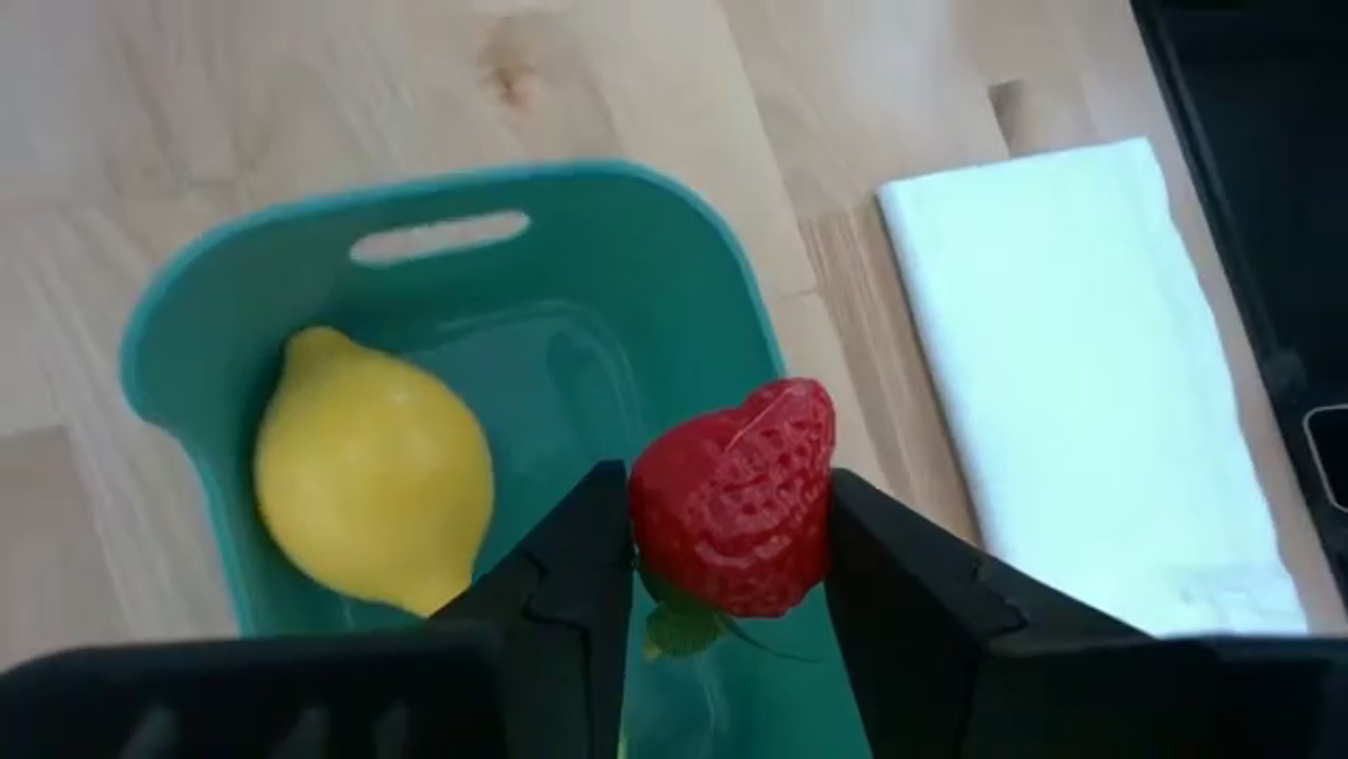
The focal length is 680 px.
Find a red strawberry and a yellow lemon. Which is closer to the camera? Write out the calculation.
Red strawberry: at (727, 488), depth: about 9.3 cm
Yellow lemon: at (371, 462), depth: about 12.1 cm
Comparison: 9.3 < 12.1
Closer to the camera: red strawberry
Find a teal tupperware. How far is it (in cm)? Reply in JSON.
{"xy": [586, 323], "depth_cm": 17.5}
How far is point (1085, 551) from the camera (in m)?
0.212
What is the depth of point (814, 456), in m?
0.098
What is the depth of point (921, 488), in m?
0.207
